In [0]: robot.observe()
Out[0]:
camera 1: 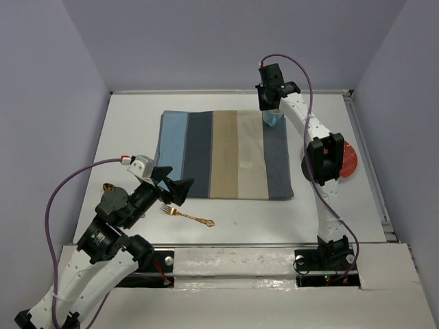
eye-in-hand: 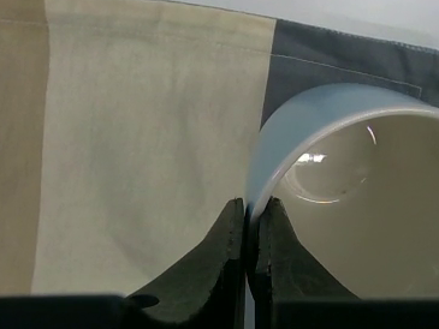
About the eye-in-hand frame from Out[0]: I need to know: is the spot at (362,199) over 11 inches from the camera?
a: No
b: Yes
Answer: a
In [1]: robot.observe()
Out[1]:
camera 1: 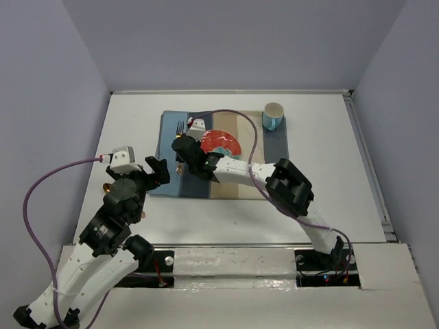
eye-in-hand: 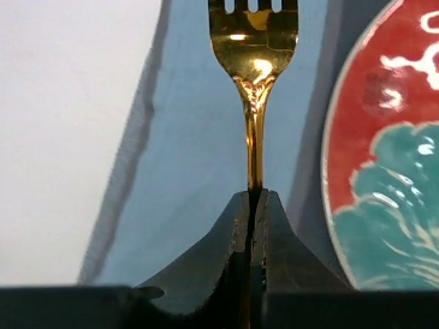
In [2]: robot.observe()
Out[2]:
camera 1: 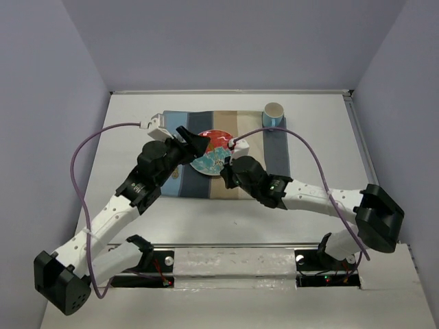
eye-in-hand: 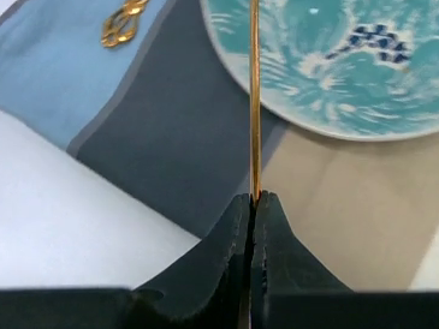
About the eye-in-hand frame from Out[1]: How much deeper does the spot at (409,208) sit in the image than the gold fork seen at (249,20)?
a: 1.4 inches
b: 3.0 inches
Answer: b
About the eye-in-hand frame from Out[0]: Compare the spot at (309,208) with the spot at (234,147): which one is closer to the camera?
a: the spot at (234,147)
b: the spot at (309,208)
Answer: b
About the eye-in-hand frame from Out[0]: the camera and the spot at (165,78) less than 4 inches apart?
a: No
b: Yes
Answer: a
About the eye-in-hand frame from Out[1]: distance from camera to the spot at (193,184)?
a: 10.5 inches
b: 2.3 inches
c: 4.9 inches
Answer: a
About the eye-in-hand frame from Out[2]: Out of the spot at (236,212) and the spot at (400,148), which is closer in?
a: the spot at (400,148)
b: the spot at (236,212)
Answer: b
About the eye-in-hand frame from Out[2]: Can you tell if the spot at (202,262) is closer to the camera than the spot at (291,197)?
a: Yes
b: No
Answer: a
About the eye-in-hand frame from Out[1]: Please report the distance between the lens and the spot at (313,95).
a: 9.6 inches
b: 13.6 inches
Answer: a
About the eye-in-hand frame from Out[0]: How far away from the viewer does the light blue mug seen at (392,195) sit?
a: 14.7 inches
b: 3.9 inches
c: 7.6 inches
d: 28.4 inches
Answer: c
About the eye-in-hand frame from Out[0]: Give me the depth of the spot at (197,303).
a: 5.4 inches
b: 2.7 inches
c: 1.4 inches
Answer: b
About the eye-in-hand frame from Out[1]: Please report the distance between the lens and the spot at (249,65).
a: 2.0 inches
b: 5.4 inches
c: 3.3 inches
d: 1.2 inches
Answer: b
